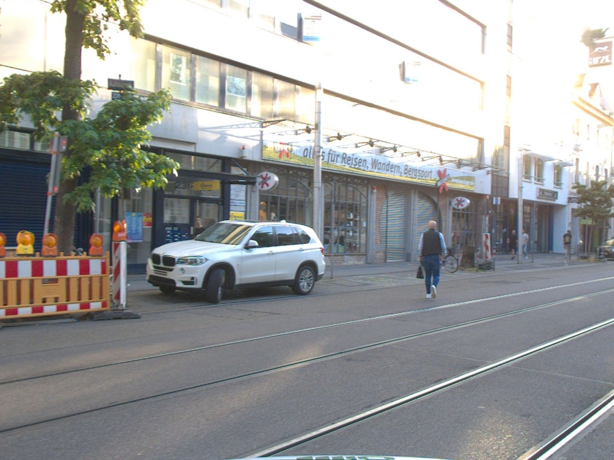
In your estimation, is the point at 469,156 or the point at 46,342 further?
the point at 469,156

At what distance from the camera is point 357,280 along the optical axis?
20.8 metres

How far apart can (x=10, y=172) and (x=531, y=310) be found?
41.7 ft

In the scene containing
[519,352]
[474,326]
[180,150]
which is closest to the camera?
[519,352]

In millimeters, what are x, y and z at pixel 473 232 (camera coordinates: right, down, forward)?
(9639, 128, 35693)

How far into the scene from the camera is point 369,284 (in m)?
19.8

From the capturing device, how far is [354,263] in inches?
1054

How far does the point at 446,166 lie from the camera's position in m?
31.8

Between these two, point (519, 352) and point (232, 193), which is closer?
point (519, 352)

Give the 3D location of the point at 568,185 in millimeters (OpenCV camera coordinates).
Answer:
(20312, -3305, 47865)

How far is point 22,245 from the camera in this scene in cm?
1543

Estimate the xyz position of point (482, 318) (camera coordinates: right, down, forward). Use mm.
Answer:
(3340, 1616, 11788)

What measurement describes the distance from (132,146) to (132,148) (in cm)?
5

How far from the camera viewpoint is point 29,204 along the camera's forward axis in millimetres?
15749

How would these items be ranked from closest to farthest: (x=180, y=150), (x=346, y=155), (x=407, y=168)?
(x=180, y=150)
(x=346, y=155)
(x=407, y=168)

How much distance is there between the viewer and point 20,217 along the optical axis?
51.0 ft

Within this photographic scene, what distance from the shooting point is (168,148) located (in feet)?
60.2

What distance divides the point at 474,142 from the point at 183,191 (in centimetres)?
1913

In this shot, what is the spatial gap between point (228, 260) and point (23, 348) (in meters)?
5.63

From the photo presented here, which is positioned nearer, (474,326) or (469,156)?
(474,326)

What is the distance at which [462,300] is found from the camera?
1508 centimetres

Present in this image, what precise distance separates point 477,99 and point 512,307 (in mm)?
24195

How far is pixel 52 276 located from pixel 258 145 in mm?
11979
